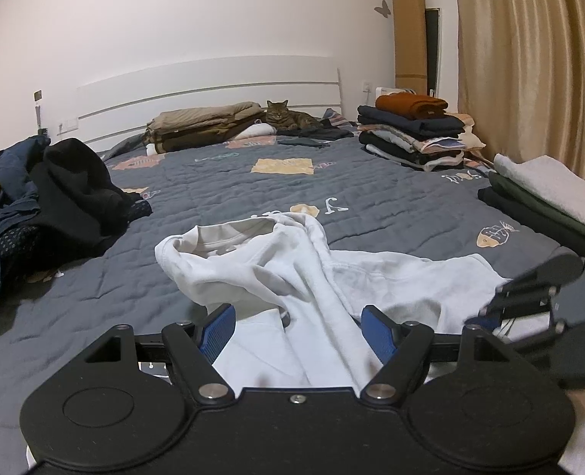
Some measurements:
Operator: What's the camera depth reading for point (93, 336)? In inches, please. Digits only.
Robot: 10.6
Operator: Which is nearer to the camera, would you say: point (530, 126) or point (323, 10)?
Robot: point (530, 126)
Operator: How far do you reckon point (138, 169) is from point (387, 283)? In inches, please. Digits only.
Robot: 43.7
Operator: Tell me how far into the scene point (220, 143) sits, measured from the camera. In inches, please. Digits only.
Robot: 54.2
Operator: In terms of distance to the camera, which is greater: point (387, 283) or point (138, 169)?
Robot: point (138, 169)
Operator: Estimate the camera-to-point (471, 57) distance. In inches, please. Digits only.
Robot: 50.1
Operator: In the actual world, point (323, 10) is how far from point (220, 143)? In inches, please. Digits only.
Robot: 50.8
